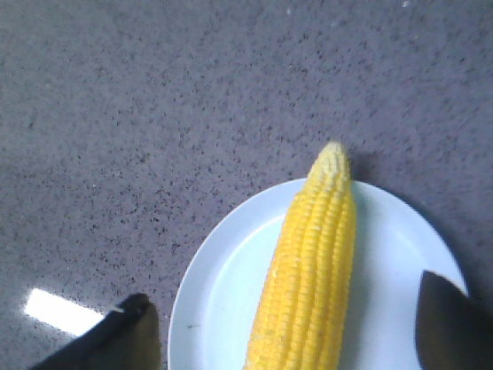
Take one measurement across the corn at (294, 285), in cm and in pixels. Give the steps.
True span ≈ 4.4 cm
Edges: (266, 280), (346, 297)
Span in the image = sqrt((346 - 266)^2 + (297 - 280)^2) = 82 px
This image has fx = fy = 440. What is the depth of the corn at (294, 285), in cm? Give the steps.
Distance = focal length * true span / span in the image = 440 * 4.4 / 82 = 23.6 cm
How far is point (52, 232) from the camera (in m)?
0.40
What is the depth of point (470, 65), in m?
0.28
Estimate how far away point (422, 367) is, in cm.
11.3
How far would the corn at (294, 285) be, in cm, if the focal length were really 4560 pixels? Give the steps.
Distance = focal length * true span / span in the image = 4560 * 4.4 / 82 = 244.7 cm
